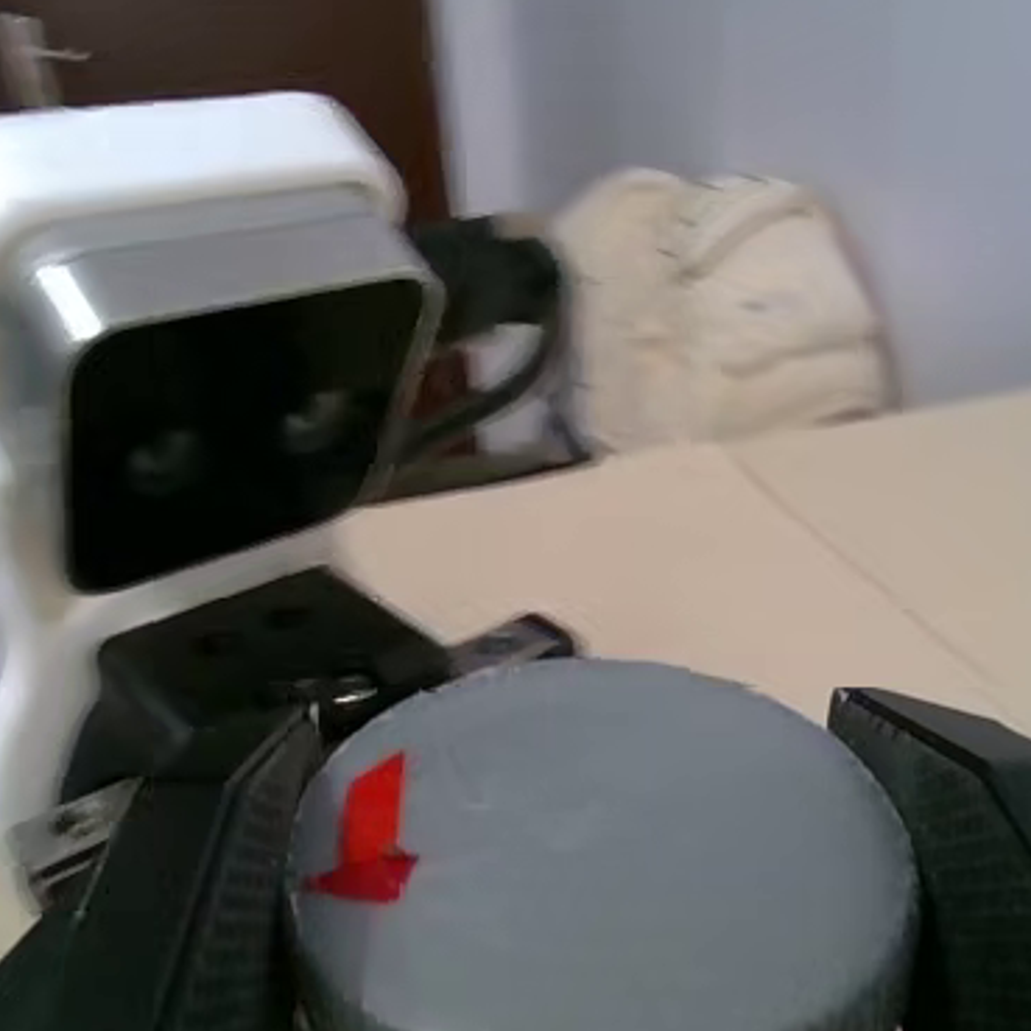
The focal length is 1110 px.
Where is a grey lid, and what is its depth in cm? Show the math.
Location: (638, 956)
Edges: (295, 901), (912, 933)
Apparent size = √((912 - 295)² + (933 - 901)²) = 618 px
Actual size ≈ 4.2 cm
Depth = focal length × actual size / apparent size = 1110 × 4.2 / 618 = 7.5 cm
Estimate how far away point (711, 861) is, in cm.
7.8
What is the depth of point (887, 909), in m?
0.074
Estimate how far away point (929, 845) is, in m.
0.080
